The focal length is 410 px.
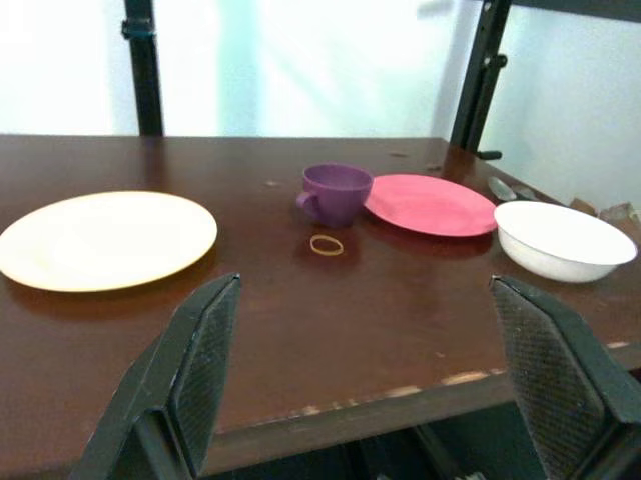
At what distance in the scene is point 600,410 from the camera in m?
0.065

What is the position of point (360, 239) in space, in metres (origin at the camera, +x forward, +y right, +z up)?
(0.481, 0.047, -0.007)

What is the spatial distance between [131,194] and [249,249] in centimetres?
17.0

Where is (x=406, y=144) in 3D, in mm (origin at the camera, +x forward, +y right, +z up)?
(811, 170, 178)

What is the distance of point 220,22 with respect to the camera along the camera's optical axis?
2.757 ft

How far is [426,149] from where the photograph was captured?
31.55 inches

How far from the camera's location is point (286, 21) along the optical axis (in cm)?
89.2

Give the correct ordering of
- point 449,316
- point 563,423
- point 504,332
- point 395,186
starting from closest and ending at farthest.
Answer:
point 563,423, point 504,332, point 449,316, point 395,186

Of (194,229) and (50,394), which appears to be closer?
(50,394)

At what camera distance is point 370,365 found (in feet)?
1.039

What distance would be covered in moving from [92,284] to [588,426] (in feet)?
1.219

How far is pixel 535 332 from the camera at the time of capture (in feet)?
0.283

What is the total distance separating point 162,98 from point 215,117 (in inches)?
4.86

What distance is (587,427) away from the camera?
6.9 centimetres

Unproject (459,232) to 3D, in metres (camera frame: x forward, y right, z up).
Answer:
(0.510, 0.174, 0.001)

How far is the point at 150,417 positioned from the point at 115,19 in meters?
0.937

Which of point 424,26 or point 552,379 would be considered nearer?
point 552,379

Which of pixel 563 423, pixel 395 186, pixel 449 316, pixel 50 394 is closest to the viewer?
pixel 563 423

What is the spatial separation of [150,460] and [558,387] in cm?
7.4

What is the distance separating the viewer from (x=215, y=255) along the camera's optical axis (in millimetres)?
420

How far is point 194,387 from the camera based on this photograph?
0.247ft

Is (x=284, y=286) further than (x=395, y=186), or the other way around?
(x=395, y=186)

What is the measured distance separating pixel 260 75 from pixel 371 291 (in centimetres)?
69.6
